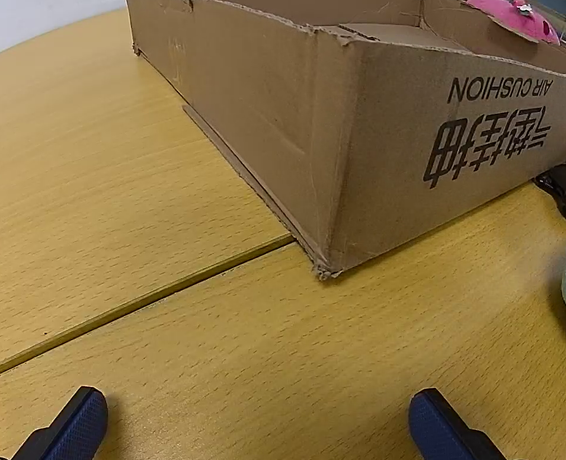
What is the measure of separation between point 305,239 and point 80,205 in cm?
12.4

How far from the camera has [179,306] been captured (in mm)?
137

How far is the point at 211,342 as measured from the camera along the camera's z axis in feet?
0.42

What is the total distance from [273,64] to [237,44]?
0.096 ft

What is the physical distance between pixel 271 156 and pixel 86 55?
0.40 metres

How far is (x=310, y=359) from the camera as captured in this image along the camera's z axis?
0.12m

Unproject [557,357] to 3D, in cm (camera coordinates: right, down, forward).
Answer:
(12.9, 5.2, 12.5)

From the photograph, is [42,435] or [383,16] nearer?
[42,435]

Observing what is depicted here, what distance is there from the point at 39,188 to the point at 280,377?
184mm

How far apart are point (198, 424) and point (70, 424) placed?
0.143 ft

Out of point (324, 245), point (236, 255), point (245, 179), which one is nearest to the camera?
point (324, 245)

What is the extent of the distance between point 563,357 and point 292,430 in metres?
0.13

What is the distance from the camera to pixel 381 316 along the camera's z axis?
0.14m

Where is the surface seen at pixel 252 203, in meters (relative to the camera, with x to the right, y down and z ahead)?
(-0.015, -0.013, 0.180)

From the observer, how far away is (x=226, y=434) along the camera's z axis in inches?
4.05

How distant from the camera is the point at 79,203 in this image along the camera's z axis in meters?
0.18

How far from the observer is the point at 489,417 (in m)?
0.11

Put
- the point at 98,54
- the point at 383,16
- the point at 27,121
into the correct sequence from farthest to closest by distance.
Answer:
1. the point at 383,16
2. the point at 98,54
3. the point at 27,121

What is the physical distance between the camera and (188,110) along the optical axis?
24.3cm

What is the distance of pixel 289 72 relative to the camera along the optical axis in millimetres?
106

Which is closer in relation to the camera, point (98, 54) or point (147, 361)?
point (147, 361)

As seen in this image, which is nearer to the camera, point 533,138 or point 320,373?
point 320,373

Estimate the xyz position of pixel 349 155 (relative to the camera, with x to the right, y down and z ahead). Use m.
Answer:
(0.019, -0.021, 0.101)
